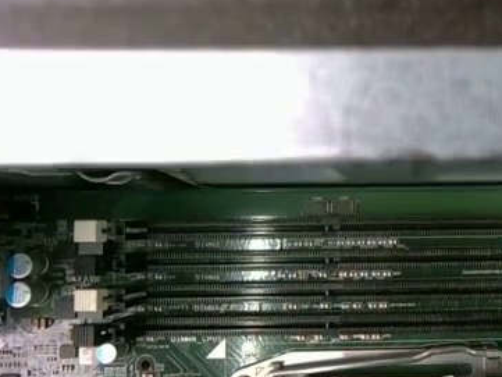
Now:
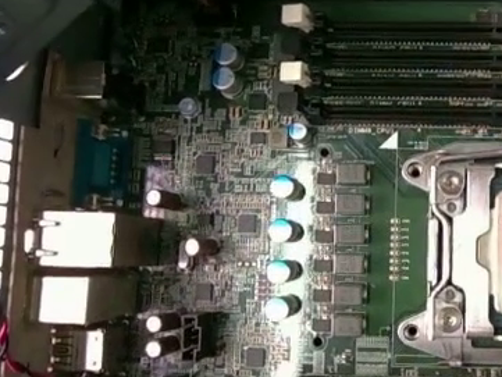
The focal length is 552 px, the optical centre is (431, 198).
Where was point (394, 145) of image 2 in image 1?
[222, 354]
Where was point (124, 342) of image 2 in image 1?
out of view
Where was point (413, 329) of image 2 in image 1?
out of view
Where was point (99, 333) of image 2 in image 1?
out of view
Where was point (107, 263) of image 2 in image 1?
out of view
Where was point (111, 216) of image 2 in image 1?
out of view
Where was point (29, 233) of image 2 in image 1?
out of view
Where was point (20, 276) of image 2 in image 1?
out of view
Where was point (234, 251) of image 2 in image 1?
out of view
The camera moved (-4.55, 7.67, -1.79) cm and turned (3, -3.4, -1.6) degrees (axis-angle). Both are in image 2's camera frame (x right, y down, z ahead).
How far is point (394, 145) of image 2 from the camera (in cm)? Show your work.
Same point in image 1: (222, 354)
Lens distortion: small
With the camera's turn undone = (222, 354) rotated by (-3, 3.4, 1.6) degrees = (251, 377)
Parallax in y = 377 - 145 = 232 px
Pixels from centre = 377 - 198 = 179 px
Depth = (focal length · move down - pixels from centre · move ahead) / parallax = (552 · 7.67 - 179 · (-1.79)) / 232 = (4233.84 - (-320.41)) / 232 = 4554.25 / 232 = 19.6 cm
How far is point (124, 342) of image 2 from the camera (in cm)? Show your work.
Same point in image 1: out of view, so can't triangulate
Estimated depth ≈ 18.7 cm
